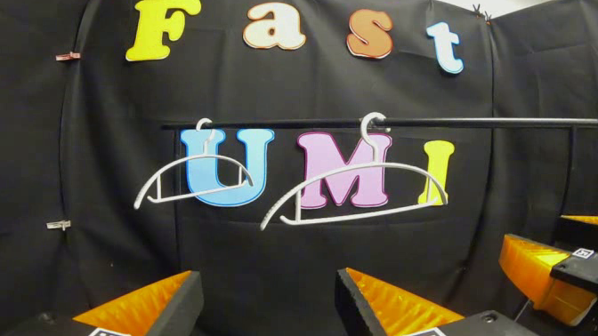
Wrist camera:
1. ok so the point at (455,274) and the point at (152,77), which one is further away from the camera in this shot
the point at (455,274)
2. Depth to the point at (157,128), please. Round it.
92 cm
3. Please tell me the depth of the point at (475,110) as seen from the camera. Round it.
111 cm
4. Tell me the distance between the camera and the point at (385,107). Round it.
107 cm
5. Guess how far the point at (298,113) is from the lens. Round it.
101 cm
6. Need depth of the point at (131,91) from the camera. Round it.
88 cm
7. What is the Euclidean distance between the point at (385,107) and the point at (152,77)? Round it.
90 cm
